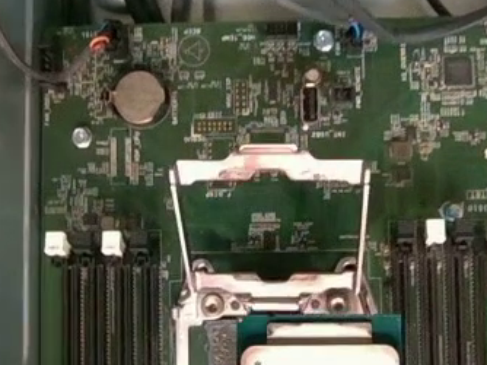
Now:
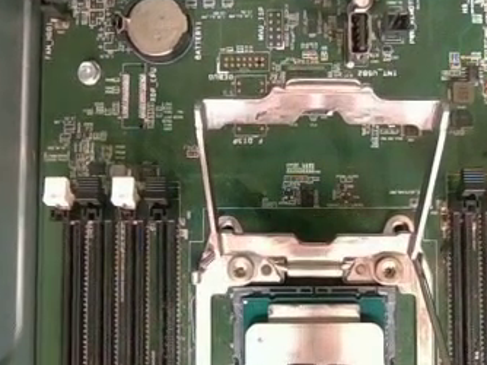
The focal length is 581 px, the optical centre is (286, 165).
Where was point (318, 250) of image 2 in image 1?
[278, 287]
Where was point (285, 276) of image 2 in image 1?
[250, 310]
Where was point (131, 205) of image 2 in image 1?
[119, 253]
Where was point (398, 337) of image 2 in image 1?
hidden
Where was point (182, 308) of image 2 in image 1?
[164, 338]
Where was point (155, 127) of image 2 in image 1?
[139, 183]
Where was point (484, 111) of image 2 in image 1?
[421, 166]
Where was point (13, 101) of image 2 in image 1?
[18, 165]
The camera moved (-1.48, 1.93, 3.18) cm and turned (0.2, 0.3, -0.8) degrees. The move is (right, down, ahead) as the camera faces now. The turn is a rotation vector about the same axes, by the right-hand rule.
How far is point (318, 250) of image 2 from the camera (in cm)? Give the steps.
Same point in image 1: (278, 287)
Lens distortion: small
Without the rotation = (278, 287) rotated by (-0.2, -0.3, 0.8) degrees = (273, 289)
Shift in x = 273 - 318 = -45 px
Pixels from centre = 273 - 286 = -13 px
Depth = (focal length · move right - pixels from centre · move ahead) / shift = (581 · (-1.48) - (-13) · 3.18) / (-45) = (-859.88 - (-41.34)) / (-45) = -818.54 / (-45) = 18.2 cm
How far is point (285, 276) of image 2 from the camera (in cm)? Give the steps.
Same point in image 1: (250, 310)
Lens distortion: small
Without the rotation = (250, 310) rotated by (-0.2, -0.3, 0.8) degrees = (245, 312)
Shift in x = 245 - 285 = -40 px
Pixels from centre = 245 - 286 = -41 px
Depth = (focal length · move right - pixels from centre · move ahead) / shift = (581 · (-1.48) - (-41) · 3.18) / (-40) = (-859.88 - (-130.38)) / (-40) = -729.5 / (-40) = 18.2 cm
